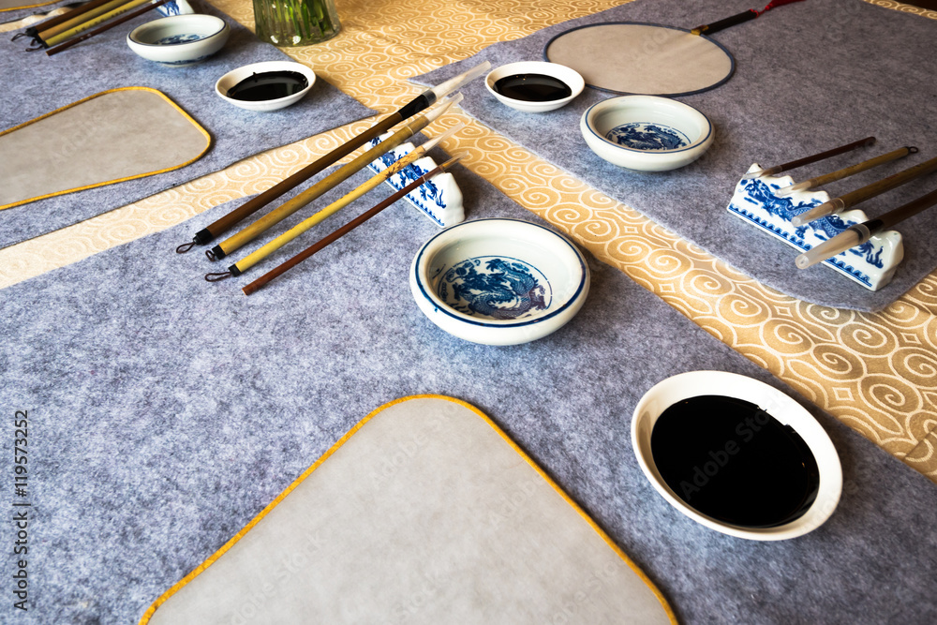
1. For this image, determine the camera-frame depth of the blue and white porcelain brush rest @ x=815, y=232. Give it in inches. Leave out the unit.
16.4
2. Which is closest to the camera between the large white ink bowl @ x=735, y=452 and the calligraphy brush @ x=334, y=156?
large white ink bowl
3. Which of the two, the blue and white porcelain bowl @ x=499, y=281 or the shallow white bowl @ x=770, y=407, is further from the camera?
blue and white porcelain bowl
